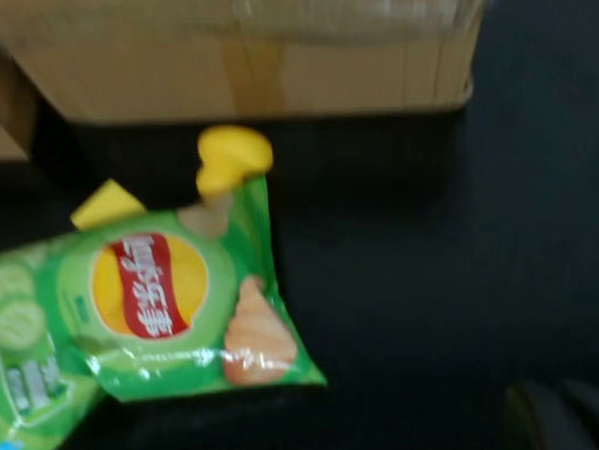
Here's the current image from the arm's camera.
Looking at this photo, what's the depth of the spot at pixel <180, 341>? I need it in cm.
34.4 cm.

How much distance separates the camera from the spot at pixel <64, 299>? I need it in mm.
360 mm.

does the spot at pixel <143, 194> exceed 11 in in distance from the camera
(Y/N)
Y.

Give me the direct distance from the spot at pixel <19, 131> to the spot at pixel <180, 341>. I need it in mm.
223 mm.

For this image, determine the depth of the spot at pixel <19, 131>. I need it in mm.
474 mm.

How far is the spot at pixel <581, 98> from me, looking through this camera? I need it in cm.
46.4 cm.

